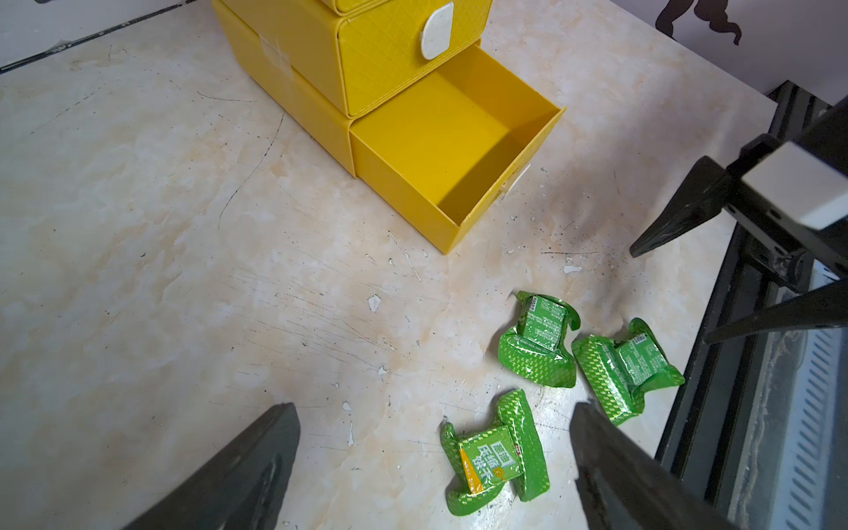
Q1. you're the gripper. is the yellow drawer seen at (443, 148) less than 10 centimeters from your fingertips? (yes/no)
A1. no

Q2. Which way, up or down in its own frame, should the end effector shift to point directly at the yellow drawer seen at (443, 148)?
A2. up

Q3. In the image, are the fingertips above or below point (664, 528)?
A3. above

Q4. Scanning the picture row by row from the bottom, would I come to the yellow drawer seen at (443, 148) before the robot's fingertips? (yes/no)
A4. no

